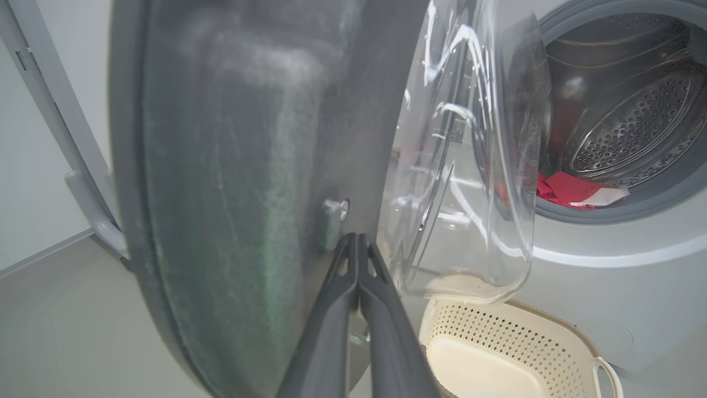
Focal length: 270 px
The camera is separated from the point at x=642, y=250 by 39 centimetres.
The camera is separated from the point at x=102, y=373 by 47 centimetres.
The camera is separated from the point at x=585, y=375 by 42 centimetres.
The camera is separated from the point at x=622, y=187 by 39 centimetres.
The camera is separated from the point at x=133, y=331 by 55 centimetres.
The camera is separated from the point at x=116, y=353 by 51 centimetres.
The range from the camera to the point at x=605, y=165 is 40 centimetres.
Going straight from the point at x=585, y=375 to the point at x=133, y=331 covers 85 centimetres.
